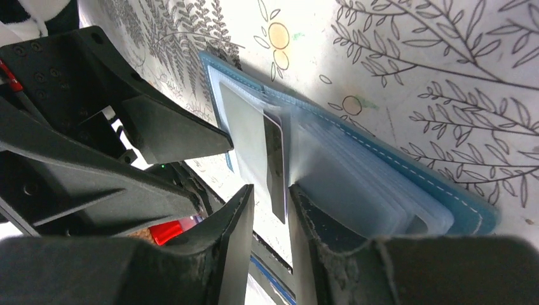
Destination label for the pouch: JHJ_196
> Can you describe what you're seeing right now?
Black gripper fingers are around a blue-edged, pouch-like item with clear plastic, lying on a pale surface with a leafy branch pattern.
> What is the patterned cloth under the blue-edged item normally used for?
It looks like a tablecloth, which is normally used to cover and protect a table.
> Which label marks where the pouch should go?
JHJ_196
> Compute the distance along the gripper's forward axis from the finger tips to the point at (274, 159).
0.9 cm.
